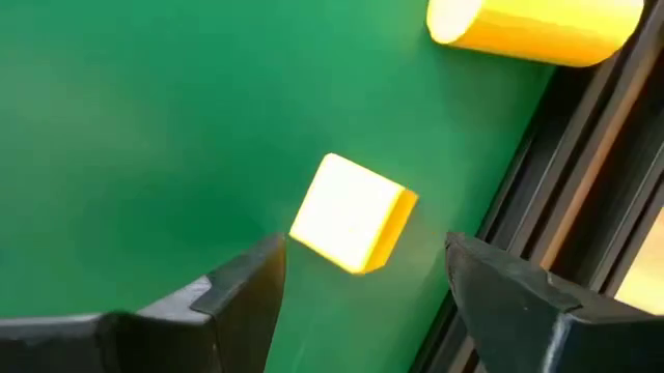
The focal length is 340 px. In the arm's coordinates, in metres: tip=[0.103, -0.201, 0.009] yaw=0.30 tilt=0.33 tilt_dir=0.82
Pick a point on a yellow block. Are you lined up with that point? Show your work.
Yellow block: at (353, 213)
Spot straight below the gripper: (372, 245)
Error right in the picture ≈ -0.005 m
Error up in the picture ≈ 0.010 m
Picture right, in the arm's axes = (cos(yaw), sin(yaw)) = (cos(0.30), sin(0.30)) = (0.955, 0.296)
Picture up, in the arm's axes = (-sin(yaw), cos(yaw)) = (-0.296, 0.955)
Move = error right · picture right + error up · picture up = -0.005 · (0.955, 0.296) + 0.010 · (-0.296, 0.955) = (-0.008, 0.008) m
Target = tip + move = (0.103, -0.201) + (-0.008, 0.008) = (0.095, -0.193) m
Distance to move = √((-0.008)² + 0.008²) = 0.011 m
Lined up (within 0.02 m)? 0.011 < 0.02, so yes
